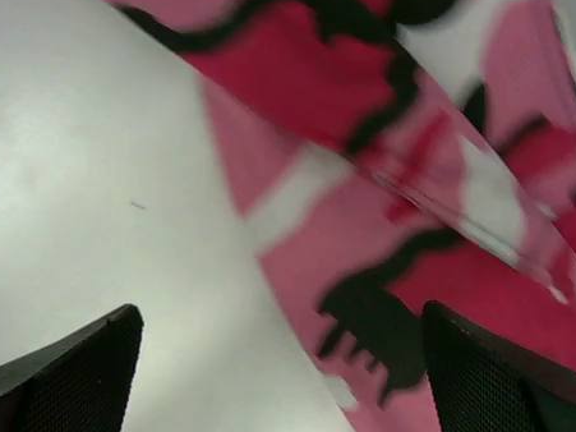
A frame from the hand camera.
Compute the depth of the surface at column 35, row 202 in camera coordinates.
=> 0.241 m
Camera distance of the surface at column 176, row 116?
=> 0.250 m
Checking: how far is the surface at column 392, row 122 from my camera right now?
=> 0.273 m
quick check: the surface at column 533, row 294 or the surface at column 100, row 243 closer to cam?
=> the surface at column 100, row 243
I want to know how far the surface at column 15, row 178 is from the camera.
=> 0.237 m
